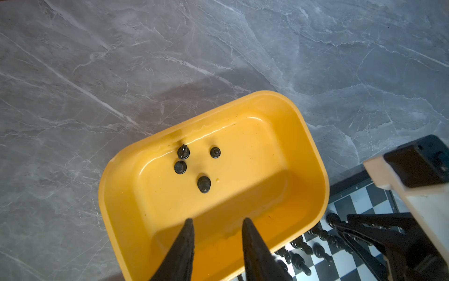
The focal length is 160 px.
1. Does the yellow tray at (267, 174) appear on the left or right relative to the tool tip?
right
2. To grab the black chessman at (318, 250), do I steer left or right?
right
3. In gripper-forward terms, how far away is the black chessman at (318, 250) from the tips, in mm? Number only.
71
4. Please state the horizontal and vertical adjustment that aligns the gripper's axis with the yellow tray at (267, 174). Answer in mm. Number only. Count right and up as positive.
[77, -71]
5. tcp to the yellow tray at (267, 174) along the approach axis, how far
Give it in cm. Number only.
13.5
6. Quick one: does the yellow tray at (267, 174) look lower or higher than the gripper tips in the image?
higher
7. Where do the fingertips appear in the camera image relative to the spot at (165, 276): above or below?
above
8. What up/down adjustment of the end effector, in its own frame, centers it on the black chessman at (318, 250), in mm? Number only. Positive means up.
-149
